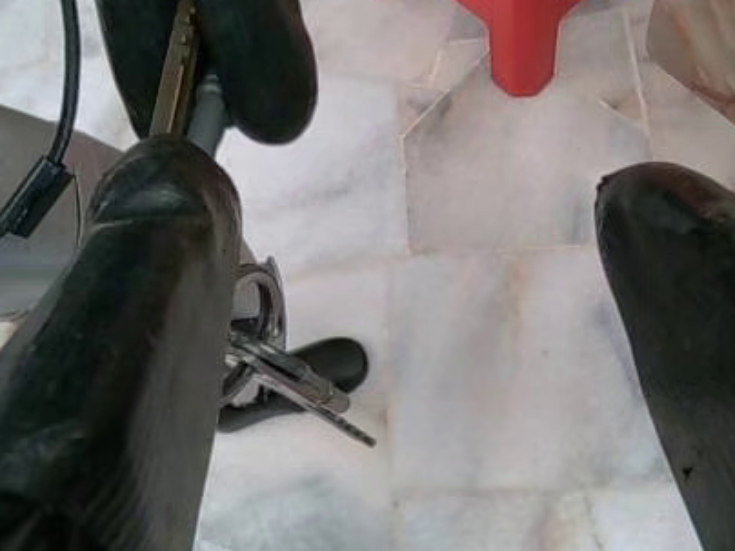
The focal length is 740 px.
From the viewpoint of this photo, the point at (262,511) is 30.8 in away.
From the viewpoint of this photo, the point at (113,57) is 5.2 in away.
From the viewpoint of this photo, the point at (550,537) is 28.4 in away.
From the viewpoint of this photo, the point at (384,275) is 34.7 in away.
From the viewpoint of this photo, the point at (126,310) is 2.7 in away.
